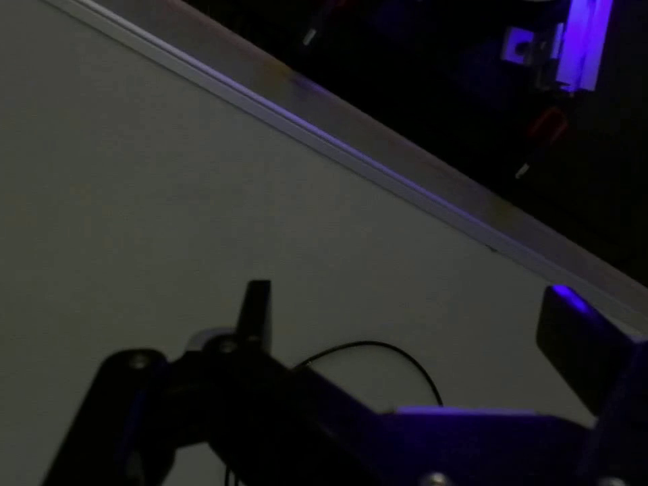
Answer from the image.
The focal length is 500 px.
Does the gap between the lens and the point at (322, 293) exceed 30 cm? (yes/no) Yes.
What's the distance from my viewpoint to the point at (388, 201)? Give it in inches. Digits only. 18.3
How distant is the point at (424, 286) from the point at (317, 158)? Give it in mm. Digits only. 161
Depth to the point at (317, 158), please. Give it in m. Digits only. 0.447
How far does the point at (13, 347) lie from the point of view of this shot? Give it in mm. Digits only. 398
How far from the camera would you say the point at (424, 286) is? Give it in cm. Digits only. 48.3
